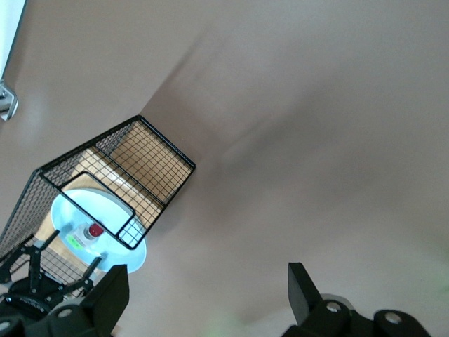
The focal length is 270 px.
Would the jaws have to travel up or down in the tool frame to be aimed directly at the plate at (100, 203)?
down

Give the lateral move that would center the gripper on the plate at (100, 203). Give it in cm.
19.0 centimetres left

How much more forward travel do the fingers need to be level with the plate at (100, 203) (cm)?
27.4 centimetres

